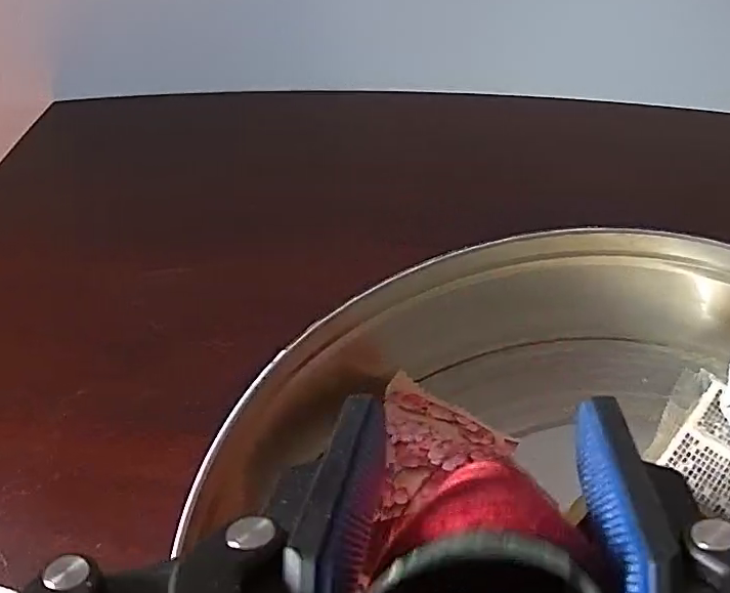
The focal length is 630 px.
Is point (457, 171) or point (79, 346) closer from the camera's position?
point (79, 346)

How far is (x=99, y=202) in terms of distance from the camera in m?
0.357

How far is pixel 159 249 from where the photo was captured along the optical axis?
12.72 inches

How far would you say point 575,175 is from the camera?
348 millimetres

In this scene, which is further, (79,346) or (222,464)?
(79,346)

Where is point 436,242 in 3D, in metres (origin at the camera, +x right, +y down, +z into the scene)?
(0.036, -0.027, 0.314)

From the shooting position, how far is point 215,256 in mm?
317

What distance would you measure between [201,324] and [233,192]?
0.101 metres

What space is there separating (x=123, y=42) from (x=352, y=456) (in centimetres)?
38.8

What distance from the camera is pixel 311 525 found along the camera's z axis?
0.281 ft

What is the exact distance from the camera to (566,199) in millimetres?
333

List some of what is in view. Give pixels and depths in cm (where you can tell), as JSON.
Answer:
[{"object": "dark wooden table", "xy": [165, 243], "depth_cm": 32.6}, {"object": "printed sachet", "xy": [728, 458]}, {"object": "red sock", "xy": [472, 509], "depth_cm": 9.2}, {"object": "round metal basin", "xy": [574, 253], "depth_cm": 17.7}]

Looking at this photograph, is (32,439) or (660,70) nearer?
(32,439)

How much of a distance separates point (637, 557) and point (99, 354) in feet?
0.839

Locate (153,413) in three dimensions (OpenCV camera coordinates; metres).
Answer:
(-0.089, 0.049, 0.250)

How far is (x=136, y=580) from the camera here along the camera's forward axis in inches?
3.27

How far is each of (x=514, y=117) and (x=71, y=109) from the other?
13.47 inches

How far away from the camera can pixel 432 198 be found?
341mm
